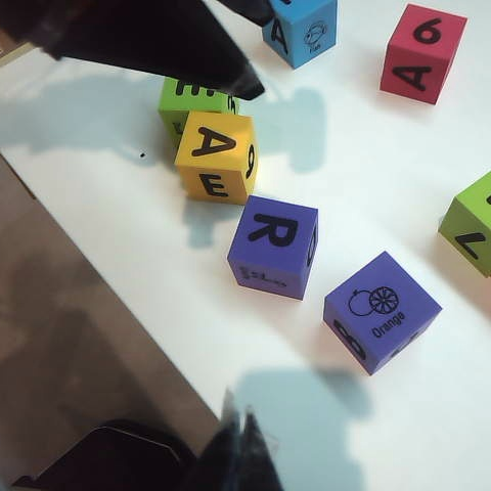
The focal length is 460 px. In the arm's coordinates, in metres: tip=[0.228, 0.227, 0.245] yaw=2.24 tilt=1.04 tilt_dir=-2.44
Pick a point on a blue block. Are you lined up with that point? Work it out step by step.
Blue block: at (304, 29)
Going straight down, the gripper lands at: (291, 470)
Gap right in the image ≈ 0.009 m
Gap up in the image ≈ 0.346 m
Image right, in the arm's axes = (cos(yaw), sin(yaw)) = (cos(2.24), sin(2.24)) = (-0.620, 0.784)
Image up, in the arm's axes = (-sin(yaw), cos(yaw)) = (-0.784, -0.620)
Move = gap right × image right + gap up × image up = 0.009 × (-0.620, 0.784) + 0.346 × (-0.784, -0.620) = (-0.277, -0.207) m
New position = tip + move = (0.228, 0.227) + (-0.277, -0.207) = (-0.049, 0.020) m
Length of the move = √((-0.277)² + (-0.207)²) = 0.346 m
Lined up (within 0.02 m)? 0.346 ≥ 0.02, so no
